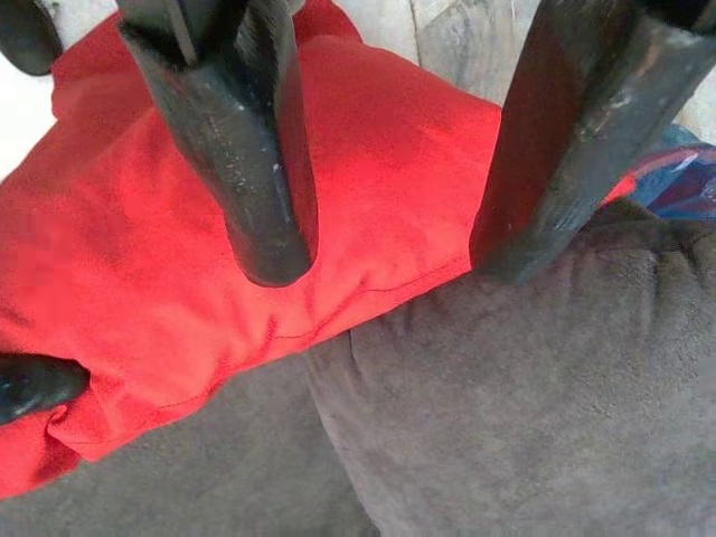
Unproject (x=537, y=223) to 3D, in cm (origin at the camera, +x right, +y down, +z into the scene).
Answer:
(2.9, -0.8, 7.2)

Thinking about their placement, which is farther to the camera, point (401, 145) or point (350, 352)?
point (350, 352)

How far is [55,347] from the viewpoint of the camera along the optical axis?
0.581 ft

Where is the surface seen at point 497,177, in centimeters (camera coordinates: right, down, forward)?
(2.7, -1.9, 8.7)

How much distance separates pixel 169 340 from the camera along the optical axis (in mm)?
183

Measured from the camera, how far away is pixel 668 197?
1.847ft

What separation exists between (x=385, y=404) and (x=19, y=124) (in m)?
0.641

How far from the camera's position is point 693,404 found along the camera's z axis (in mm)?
196

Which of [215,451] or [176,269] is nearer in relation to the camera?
[176,269]

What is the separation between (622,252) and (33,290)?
0.266 metres

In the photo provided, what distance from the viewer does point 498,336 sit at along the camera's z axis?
20.5 centimetres

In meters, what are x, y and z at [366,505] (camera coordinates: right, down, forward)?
(0.005, 0.172, 0.325)

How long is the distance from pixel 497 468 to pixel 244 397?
0.187 meters

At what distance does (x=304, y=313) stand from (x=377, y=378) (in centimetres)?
6.1

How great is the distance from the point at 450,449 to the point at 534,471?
1.63 inches

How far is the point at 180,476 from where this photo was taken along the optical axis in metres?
0.337

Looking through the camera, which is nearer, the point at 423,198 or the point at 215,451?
the point at 423,198

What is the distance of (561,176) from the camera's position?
0.063 m

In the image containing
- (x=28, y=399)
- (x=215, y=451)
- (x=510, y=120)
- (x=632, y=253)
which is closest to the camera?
(x=510, y=120)

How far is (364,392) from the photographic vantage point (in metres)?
0.235

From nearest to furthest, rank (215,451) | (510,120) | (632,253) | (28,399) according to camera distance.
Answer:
(510,120)
(28,399)
(632,253)
(215,451)

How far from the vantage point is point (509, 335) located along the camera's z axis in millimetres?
204
